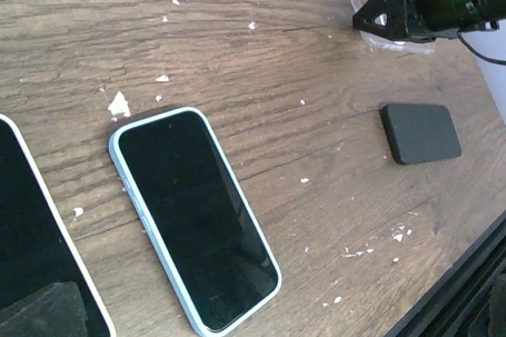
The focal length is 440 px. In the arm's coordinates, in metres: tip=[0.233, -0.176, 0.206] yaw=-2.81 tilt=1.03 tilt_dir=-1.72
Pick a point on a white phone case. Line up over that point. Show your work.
White phone case: at (131, 188)
Spot straight below the gripper: (65, 331)
Offset right in the picture: about 0.021 m
Offset up in the picture: about 0.085 m
Picture right, in the arm's axes = (cos(yaw), sin(yaw)) = (cos(-2.81), sin(-2.81)) = (-0.946, -0.326)
Picture up, in the arm's axes = (-sin(yaw), cos(yaw)) = (0.326, -0.946)
Move = offset right * picture right + offset up * picture up = 0.021 * (-0.946, -0.326) + 0.085 * (0.326, -0.946) = (0.008, -0.087) m
Goal = tip + move = (0.233, -0.176) + (0.008, -0.087) = (0.241, -0.263) m
Distance to move = sqrt(0.008^2 + (-0.087)^2) = 0.087 m
Lined up already (within 0.02 m)? 0.087 >= 0.02, so no
